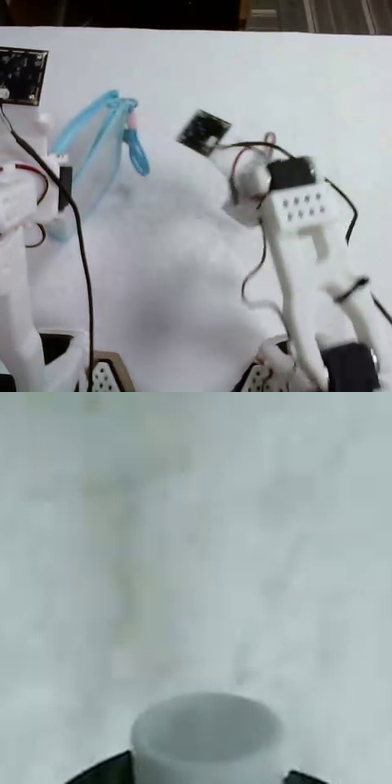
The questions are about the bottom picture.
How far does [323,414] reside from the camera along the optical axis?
8.64 inches

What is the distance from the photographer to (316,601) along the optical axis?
221 millimetres

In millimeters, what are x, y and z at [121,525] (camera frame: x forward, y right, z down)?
(213, -19, -16)

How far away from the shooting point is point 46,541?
0.211 metres

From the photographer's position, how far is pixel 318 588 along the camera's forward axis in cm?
22.1

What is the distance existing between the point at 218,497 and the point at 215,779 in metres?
0.110

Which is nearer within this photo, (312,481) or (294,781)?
(294,781)

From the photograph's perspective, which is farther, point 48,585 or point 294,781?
point 48,585

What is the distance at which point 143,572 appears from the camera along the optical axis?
8.44 inches

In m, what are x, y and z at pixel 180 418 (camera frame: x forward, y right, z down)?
(0.214, -0.004, -0.042)

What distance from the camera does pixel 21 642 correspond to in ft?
0.691

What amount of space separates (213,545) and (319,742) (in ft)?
0.202

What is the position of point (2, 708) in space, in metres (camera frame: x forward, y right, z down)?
(0.211, -0.049, 0.031)

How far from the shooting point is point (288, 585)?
220 millimetres

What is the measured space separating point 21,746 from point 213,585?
0.065 meters

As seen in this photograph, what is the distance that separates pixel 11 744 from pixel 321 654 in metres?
0.085

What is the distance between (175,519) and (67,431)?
0.110ft

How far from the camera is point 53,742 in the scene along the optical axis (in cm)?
21.3

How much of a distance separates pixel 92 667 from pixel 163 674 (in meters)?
0.019

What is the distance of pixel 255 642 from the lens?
0.219 metres
